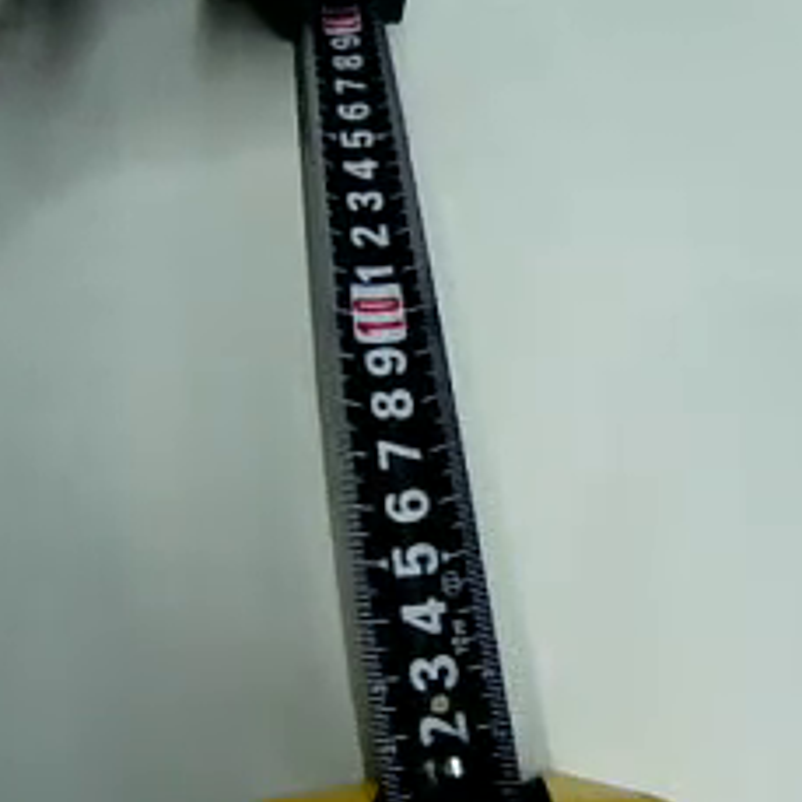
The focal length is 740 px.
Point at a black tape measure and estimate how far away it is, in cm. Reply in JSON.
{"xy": [422, 625], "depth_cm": 12.2}
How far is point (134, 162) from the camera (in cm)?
17.9
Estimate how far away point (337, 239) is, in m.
0.148
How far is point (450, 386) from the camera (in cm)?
13.9
